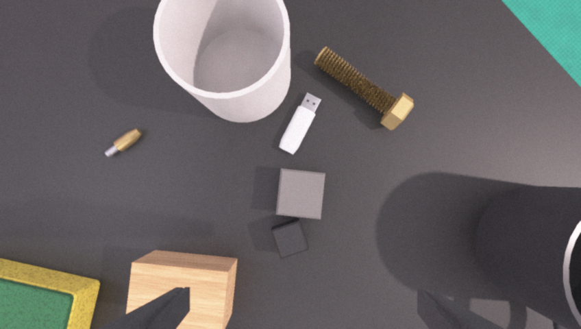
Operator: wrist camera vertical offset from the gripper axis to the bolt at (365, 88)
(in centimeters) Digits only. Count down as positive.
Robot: -11.4
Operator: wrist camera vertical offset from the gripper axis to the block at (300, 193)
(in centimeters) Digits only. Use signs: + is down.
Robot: -3.7
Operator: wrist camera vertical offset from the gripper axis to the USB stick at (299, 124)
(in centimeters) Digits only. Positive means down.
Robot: -8.9
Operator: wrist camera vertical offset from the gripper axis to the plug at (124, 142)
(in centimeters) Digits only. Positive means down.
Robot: -7.5
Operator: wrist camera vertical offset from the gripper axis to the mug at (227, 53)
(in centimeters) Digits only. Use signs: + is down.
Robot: -14.5
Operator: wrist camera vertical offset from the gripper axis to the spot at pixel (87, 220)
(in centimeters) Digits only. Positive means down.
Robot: -1.5
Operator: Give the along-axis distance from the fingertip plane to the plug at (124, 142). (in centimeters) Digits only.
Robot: 10.8
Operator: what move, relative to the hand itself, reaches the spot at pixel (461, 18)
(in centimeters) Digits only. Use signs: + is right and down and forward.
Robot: [+12.7, -17.5, +12.8]
